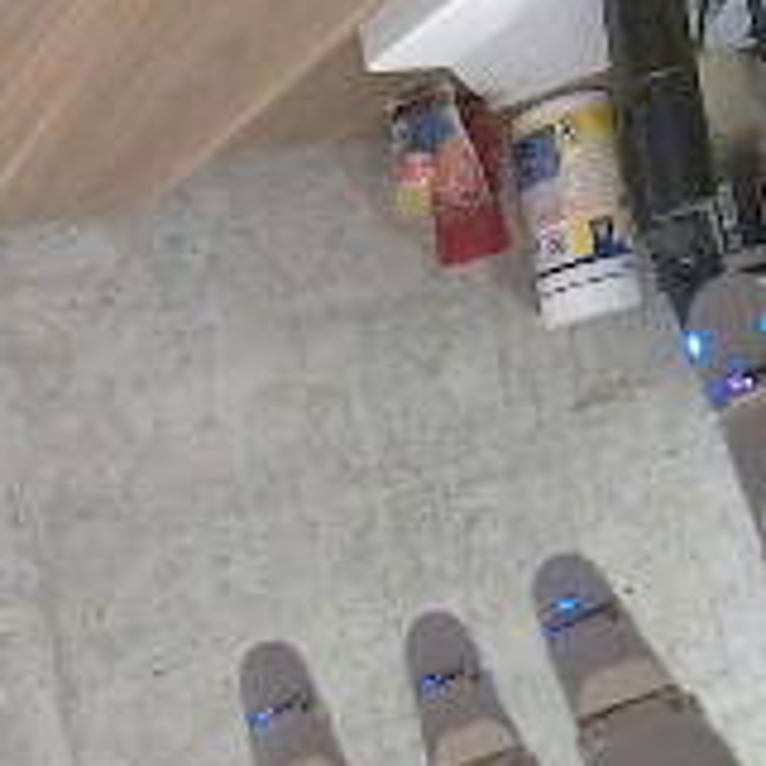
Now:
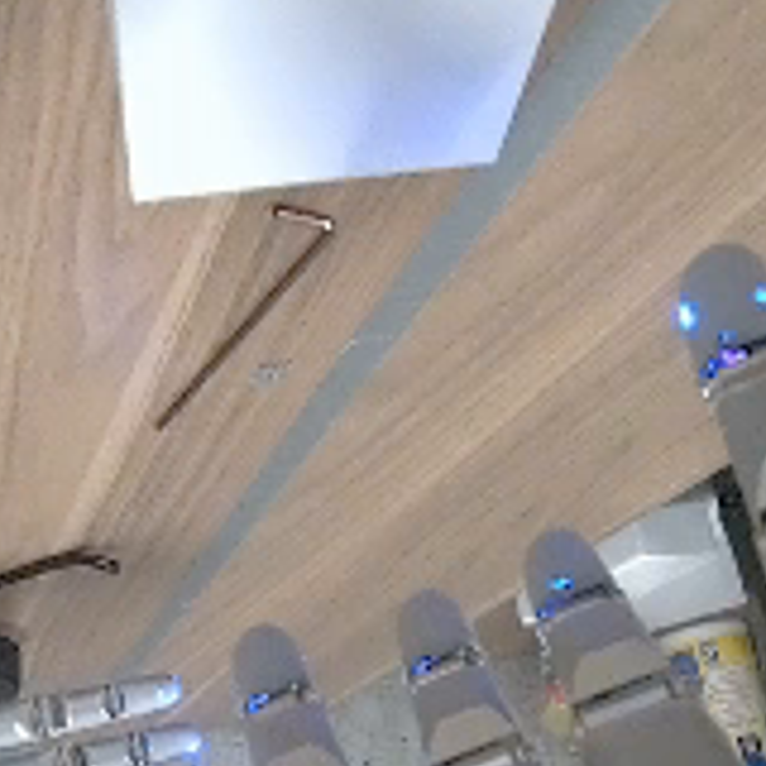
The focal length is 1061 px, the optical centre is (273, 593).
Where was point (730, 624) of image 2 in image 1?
[592, 95]
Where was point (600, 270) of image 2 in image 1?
out of view
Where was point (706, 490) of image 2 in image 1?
out of view
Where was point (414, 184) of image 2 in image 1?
out of view
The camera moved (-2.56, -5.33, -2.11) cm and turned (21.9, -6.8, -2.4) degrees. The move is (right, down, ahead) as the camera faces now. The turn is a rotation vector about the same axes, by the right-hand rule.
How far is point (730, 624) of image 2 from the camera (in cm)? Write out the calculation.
Match in image 1: (592, 95)
Lens distortion: small, but non-square pixels can throw off triangulation
Estimated depth ~ 115.0 cm
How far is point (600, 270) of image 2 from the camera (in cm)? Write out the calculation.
Match in image 1: out of view, so can't triangulate
Estimated depth ~ 36.3 cm
